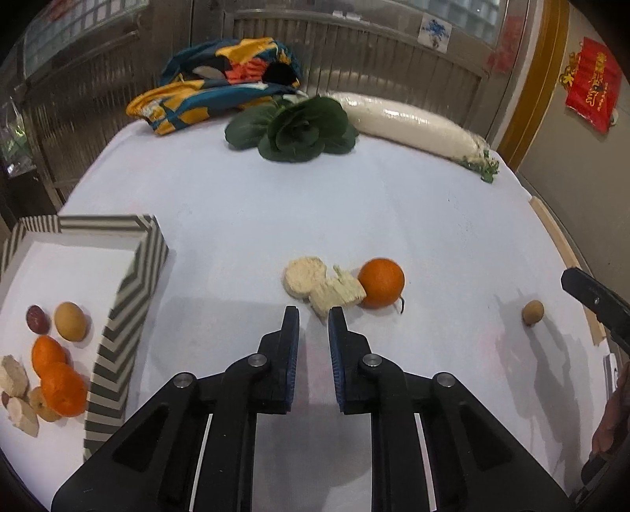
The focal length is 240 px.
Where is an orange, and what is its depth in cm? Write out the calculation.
Position in the image: (381, 282)
Edges: (379, 309), (382, 258)
Span in the image = sqrt((382 - 379)^2 + (309 - 258)^2) = 51 px
Actual span: about 3.2 cm
Distance from the camera = focal length * actual span / span in the image = 240 * 3.2 / 51 = 15.1 cm
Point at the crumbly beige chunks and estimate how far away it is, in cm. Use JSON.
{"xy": [323, 284], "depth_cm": 14.0}
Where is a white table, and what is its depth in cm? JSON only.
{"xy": [393, 205], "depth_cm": 23.3}
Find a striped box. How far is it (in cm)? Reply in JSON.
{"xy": [129, 292], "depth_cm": 10.7}
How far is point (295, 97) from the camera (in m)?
0.346
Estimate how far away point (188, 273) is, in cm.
15.4
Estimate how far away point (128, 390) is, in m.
0.094
